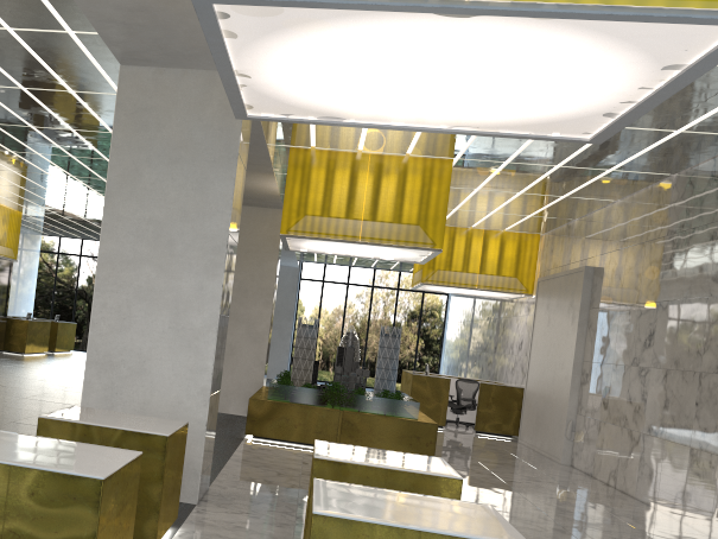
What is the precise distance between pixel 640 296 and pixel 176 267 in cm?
1183

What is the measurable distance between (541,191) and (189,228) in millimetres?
12705

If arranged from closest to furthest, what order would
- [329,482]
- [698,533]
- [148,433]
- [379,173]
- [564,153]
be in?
[329,482], [148,433], [698,533], [564,153], [379,173]

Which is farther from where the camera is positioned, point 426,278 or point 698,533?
point 426,278

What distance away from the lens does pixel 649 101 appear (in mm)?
7933

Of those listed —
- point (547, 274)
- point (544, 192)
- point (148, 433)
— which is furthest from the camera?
point (547, 274)

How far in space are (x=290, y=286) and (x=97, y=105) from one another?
3122cm

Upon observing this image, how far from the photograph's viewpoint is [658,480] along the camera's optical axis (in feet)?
63.3

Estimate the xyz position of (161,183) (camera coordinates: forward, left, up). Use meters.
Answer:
(12.59, 2.40, 1.09)

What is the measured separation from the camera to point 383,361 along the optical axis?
2325 centimetres

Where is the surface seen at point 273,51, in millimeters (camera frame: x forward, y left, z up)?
(7177, 582, 1500)

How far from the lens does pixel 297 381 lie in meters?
22.8

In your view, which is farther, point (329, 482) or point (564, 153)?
point (564, 153)

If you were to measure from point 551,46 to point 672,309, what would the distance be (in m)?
13.8

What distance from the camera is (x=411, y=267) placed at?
4911cm

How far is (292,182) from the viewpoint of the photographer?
20575mm

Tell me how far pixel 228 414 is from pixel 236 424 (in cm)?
227

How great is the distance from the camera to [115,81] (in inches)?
625

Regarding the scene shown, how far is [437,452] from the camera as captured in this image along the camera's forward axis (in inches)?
930

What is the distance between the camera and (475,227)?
1233 inches

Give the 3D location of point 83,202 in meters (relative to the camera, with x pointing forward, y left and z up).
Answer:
(33.94, 9.21, 2.37)

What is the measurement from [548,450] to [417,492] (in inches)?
700

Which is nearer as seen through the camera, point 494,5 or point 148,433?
point 494,5
